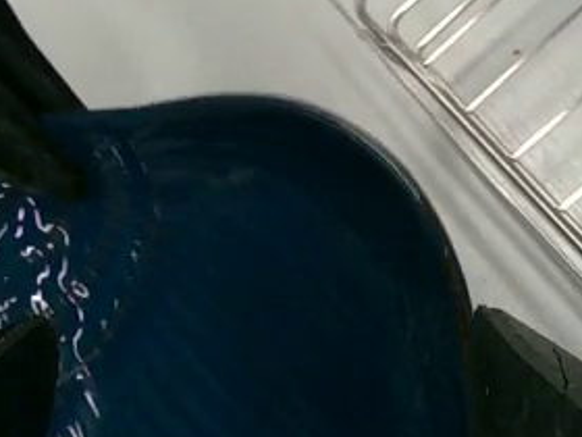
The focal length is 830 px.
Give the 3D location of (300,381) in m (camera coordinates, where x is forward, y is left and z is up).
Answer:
(0.202, -0.002, -0.040)

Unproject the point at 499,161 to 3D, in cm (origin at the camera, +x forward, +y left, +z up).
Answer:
(37.1, -9.4, 2.6)

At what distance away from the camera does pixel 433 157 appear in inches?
15.20

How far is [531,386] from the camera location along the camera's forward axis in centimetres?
11.1

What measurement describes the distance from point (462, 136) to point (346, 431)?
0.217m

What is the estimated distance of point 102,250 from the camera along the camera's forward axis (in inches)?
8.69

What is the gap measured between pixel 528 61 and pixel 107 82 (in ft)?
0.772

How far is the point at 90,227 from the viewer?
222mm

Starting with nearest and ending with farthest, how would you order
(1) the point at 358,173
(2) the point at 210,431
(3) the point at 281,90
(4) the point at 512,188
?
(1) the point at 358,173
(2) the point at 210,431
(4) the point at 512,188
(3) the point at 281,90

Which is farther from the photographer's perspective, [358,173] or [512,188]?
[512,188]

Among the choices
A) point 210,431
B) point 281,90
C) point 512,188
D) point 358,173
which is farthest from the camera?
point 281,90

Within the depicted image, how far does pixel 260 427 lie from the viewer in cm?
20.5

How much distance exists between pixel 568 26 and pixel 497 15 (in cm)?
3.4

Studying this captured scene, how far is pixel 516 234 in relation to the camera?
36.3cm

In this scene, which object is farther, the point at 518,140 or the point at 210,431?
the point at 518,140

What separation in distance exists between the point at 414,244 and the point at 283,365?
0.049m

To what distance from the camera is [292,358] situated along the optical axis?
20.3 centimetres

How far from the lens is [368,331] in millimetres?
191

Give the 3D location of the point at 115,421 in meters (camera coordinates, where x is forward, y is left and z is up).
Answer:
(0.217, 0.046, -0.054)

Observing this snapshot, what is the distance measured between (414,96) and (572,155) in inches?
3.08

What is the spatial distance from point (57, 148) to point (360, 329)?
94 millimetres

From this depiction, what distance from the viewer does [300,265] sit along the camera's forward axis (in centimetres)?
19.6

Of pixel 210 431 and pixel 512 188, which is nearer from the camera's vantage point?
pixel 210 431
